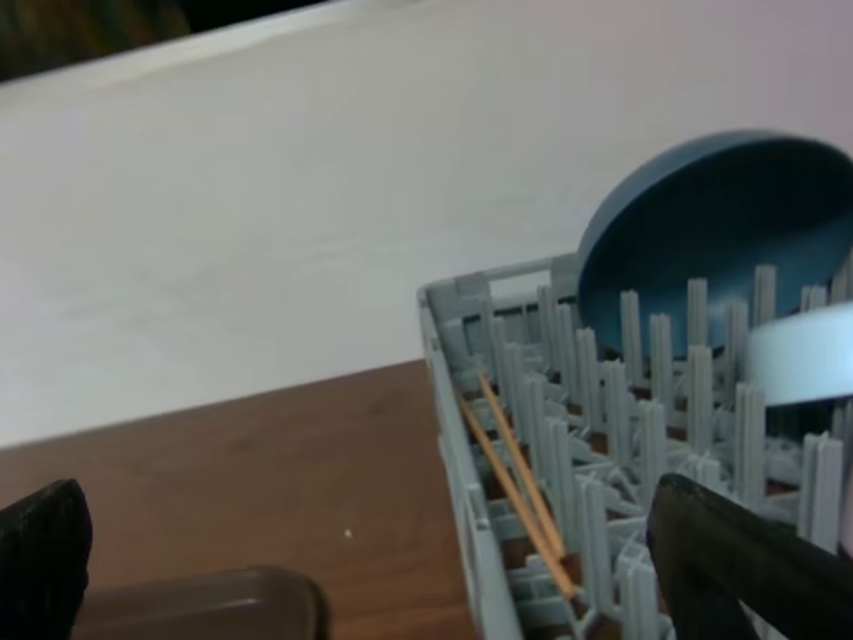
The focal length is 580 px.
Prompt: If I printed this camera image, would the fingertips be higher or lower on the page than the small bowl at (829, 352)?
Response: Lower

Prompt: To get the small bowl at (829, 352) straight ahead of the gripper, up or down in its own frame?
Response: Down

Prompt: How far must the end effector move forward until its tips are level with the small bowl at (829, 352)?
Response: Around 8.1 inches

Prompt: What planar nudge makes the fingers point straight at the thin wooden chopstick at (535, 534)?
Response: Right by 4.1 inches, down by 7.3 inches

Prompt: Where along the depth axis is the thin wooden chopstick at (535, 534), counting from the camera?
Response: Around 13.3 inches

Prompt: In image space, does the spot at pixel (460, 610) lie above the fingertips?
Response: No

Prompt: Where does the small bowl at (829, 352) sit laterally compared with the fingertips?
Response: Right by 10.1 inches

